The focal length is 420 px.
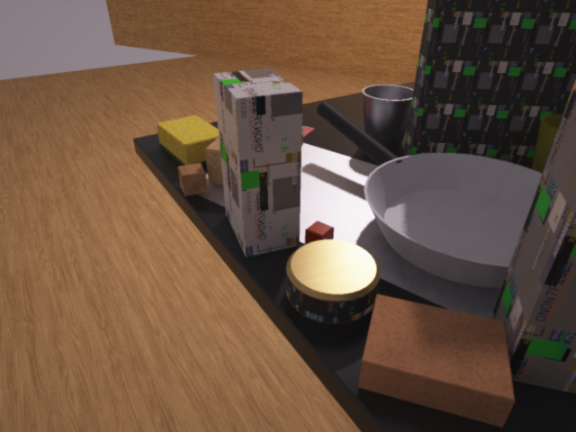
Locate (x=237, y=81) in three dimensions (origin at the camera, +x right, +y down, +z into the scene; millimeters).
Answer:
(-48, -128, 401)

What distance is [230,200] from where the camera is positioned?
46.7cm

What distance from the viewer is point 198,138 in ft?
2.042

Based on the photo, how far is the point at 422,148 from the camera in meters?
0.625

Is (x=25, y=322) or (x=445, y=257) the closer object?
(x=445, y=257)

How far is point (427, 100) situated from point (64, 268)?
5.030 ft

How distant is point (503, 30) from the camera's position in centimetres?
53.3

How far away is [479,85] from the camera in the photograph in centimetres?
57.1

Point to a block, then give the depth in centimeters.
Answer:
(193,179), 54.7 centimeters

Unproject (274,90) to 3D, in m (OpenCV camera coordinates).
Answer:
(-0.012, -0.112, 0.376)

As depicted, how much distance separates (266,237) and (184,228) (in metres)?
1.493

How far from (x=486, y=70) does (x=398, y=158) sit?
0.554 ft

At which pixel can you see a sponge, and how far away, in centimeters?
(186, 139), 61.9 centimeters

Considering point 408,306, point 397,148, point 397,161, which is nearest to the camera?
point 408,306

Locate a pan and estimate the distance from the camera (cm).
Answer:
(445,207), 52.5 cm

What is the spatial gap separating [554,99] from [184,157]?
1.709ft

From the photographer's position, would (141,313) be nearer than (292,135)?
No

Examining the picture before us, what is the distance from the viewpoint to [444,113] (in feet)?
1.952

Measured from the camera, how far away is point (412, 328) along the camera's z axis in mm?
325

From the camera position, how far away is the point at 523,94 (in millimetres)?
573
